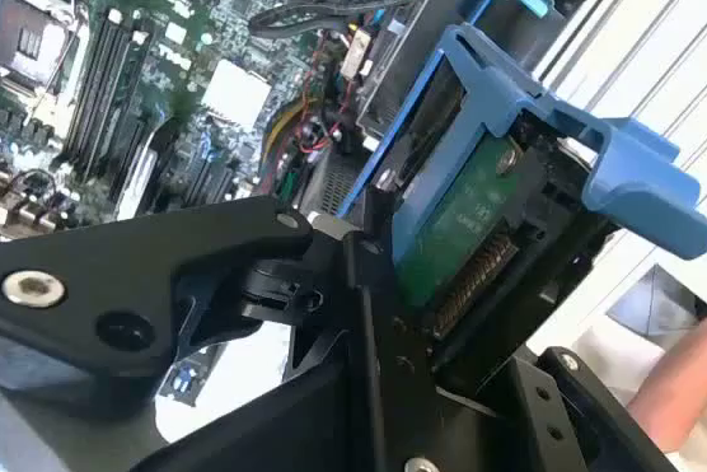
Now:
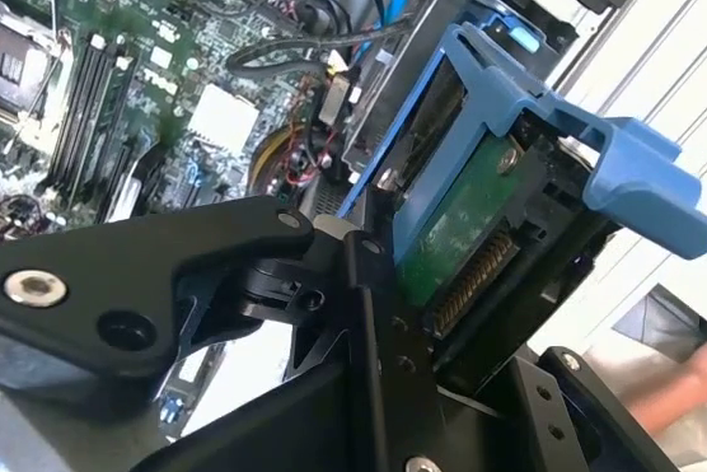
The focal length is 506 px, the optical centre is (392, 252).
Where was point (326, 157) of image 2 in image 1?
[336, 131]
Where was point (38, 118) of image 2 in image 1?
[55, 94]
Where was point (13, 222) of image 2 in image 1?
[28, 197]
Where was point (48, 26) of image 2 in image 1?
[67, 1]
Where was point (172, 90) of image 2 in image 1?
[186, 66]
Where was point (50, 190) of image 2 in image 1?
[65, 165]
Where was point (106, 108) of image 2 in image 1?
[122, 83]
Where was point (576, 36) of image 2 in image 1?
out of view
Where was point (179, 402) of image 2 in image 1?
[192, 372]
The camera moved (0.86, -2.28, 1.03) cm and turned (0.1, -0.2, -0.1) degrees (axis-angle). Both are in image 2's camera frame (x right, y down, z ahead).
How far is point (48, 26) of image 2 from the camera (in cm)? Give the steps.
In image 1: (67, 1)
Lens distortion: small
Corrected for the turn = (67, 1) rotated by (-0.1, 0.2, 0.1) degrees = (70, 2)
Disparity in y = 2 - 26 = -24 px
Pixels from centre = 2 - 252 = -250 px
Depth = (focal length · move down - pixels from centre · move ahead) / disparity = (506 · (-2.28) - (-250) · 1.03) / (-24) = (-1153.68 - (-257.5)) / (-24) = -896.18 / (-24) = 37.3 cm
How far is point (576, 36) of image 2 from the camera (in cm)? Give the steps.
In image 1: out of view, so can't triangulate
Depth ≈ 24.4 cm
